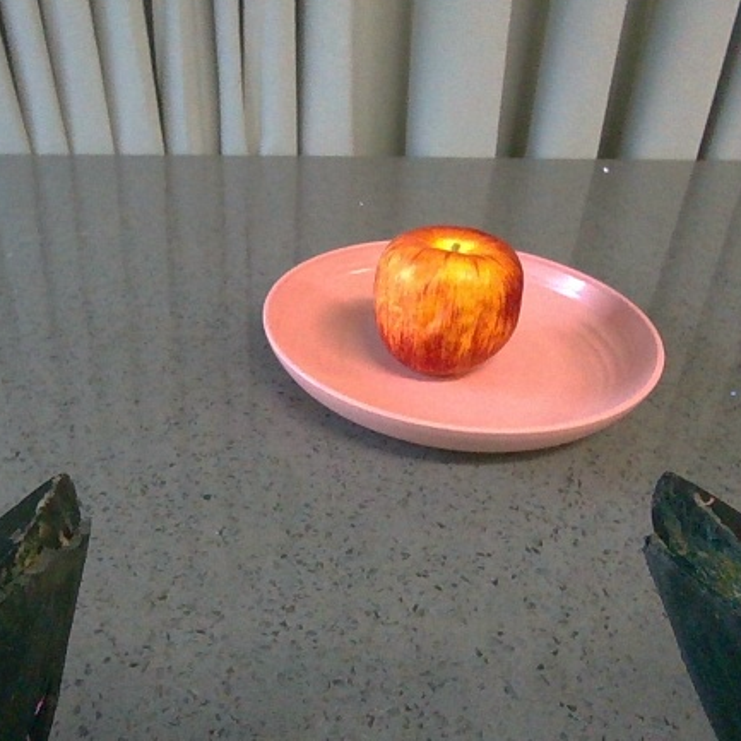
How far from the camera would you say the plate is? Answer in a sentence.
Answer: The plate appears at a camera distance of 33.7cm.
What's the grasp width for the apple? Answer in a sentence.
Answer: The apple is roughly 6.5cm across.
